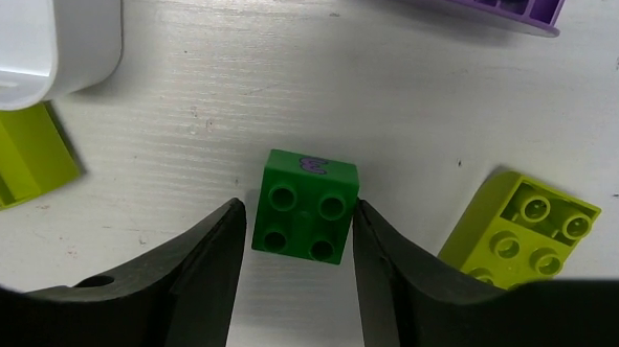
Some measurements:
Suppose wrapping paper unrolled sideways across the frame reached the green brick at [309, 193] first and the yellow-green brick at [27, 160] second. Which edge, left or right, did it start at?
right

Which direction, left or right from the camera's perspective, does the yellow-green brick at [27, 160] travel if someone pushes it directly away from the green brick at [309, 193]?
left

